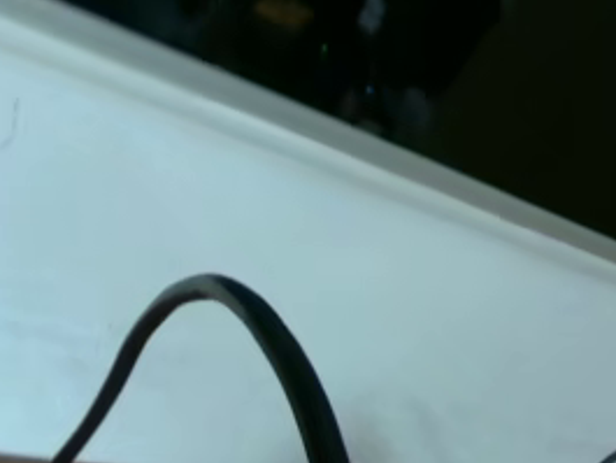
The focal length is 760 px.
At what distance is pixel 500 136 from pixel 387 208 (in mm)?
198

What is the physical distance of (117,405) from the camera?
67.0 cm

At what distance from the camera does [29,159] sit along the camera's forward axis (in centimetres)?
52.3

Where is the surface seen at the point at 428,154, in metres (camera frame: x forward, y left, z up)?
(0.746, -0.120, 0.074)

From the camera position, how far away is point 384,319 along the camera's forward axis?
0.706 m

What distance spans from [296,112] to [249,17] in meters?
0.087

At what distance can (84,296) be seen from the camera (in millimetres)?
597

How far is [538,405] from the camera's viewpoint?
2.828 ft

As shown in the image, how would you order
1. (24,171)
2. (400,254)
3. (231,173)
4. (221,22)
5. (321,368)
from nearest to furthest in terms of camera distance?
(24,171) → (231,173) → (221,22) → (400,254) → (321,368)

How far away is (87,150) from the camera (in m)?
0.531

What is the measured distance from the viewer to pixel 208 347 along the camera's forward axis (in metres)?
0.661

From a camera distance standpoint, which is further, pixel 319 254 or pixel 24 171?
pixel 319 254

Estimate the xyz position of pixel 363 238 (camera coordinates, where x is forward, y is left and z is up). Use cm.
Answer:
(64.3, -4.8, -0.7)

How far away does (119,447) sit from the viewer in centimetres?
70.0

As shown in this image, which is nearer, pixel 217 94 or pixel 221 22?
pixel 217 94

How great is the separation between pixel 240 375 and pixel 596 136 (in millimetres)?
450

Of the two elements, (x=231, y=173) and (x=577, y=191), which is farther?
(x=577, y=191)

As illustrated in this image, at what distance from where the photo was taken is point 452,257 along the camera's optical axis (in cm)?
68.6

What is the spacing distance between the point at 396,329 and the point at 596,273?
220 mm

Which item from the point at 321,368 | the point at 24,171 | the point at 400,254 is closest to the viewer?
the point at 24,171

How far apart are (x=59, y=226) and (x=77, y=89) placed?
0.106 meters

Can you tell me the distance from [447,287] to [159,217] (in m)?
0.282

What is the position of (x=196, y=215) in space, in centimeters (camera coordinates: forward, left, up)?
(58.3, 8.4, 1.1)
